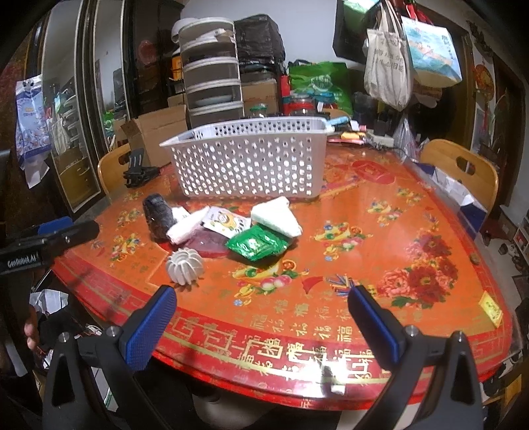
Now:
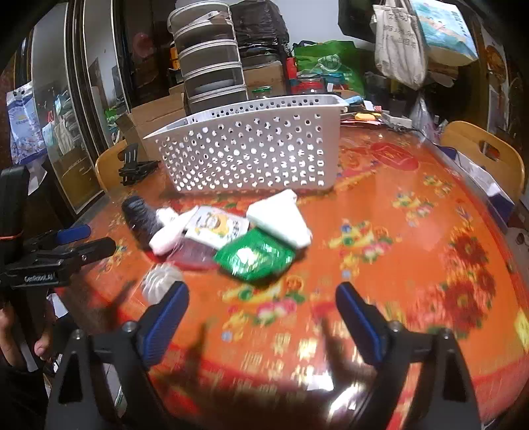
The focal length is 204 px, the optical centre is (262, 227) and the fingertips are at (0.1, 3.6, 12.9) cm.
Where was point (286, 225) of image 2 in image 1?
[282, 221]
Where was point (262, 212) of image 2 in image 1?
[263, 212]
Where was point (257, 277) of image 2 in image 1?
[261, 258]
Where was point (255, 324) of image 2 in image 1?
[260, 293]
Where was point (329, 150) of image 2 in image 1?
[316, 167]
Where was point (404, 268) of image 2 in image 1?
[374, 255]
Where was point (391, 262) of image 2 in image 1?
[364, 251]
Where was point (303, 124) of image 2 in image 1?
[296, 144]
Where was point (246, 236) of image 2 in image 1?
[250, 230]
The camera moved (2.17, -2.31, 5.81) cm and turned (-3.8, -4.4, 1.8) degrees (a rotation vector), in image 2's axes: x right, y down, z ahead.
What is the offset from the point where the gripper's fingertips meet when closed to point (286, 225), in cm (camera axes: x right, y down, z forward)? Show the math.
Match in image 1: (282, 221)
Lens distortion: small
Corrected for the turn = (282, 221) rotated by (3.8, 4.4, -1.8) degrees = (298, 206)
Shift in y = 206 - 225 = -19 px
Pixels from centre = 206 - 227 = -21 px
Depth = (focal length * move down - pixels from centre * move ahead) / shift = (204 * (-2.31) - (-21) * 5.81) / (-19) = (-471.24 - (-122.01)) / (-19) = -349.23 / (-19) = 18.4 cm
Right of the camera = (x - centre x) * depth / focal length = (286 - 262) * 18.4 / 204 = 2.2 cm
Down from the camera = (y - centre y) * depth / focal length = (225 - 227) * 18.4 / 204 = -0.2 cm
Offset = (right, down, depth) - fingertips = (2.2, -0.2, 18.4) - (0.1, 3.6, 12.9) = (2.1, -3.8, 5.5) cm
If I closed now, would that point be between the fingertips? no
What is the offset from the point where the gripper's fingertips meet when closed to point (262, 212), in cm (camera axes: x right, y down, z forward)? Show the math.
Match in image 1: (263, 212)
Lens distortion: small
Corrected for the turn = (263, 212) rotated by (3.8, 4.4, -1.8) degrees = (278, 198)
Shift in x = 278 - 262 = 16 px
Pixels from centre = 278 - 262 = 16 px
Depth = (focal length * move right - pixels from centre * move ahead) / shift = (204 * 2.17 - 16 * 5.81) / 16 = (442.68 - 92.96) / 16 = 349.72 / 16 = 21.9 cm
Right of the camera = (x - centre x) * depth / focal length = (262 - 262) * 21.9 / 204 = 0.0 cm
Down from the camera = (y - centre y) * depth / focal length = (212 - 227) * 21.9 / 204 = -1.6 cm
Offset = (right, down, depth) - fingertips = (0.0, -1.6, 21.9) - (0.1, 3.6, 12.9) = (-0.1, -5.2, 9.0) cm
If I closed now, would that point be between the fingertips? no
